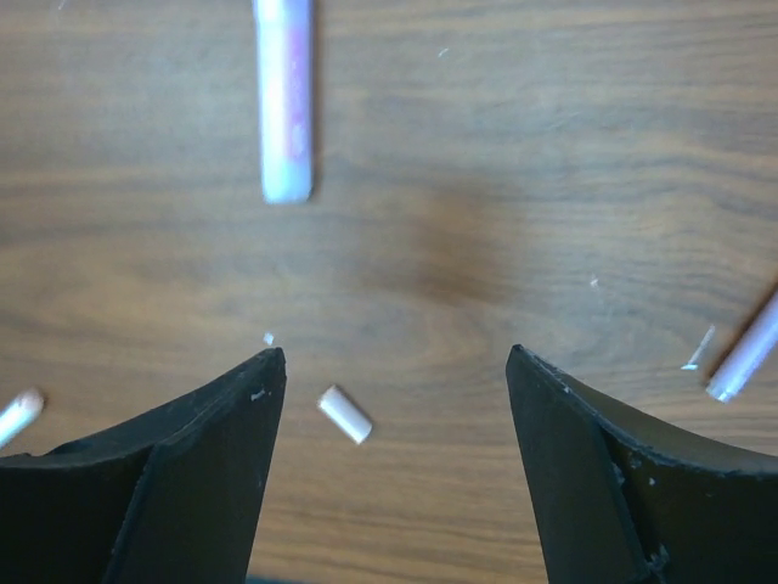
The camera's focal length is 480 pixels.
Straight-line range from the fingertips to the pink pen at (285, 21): 14.4 centimeters.
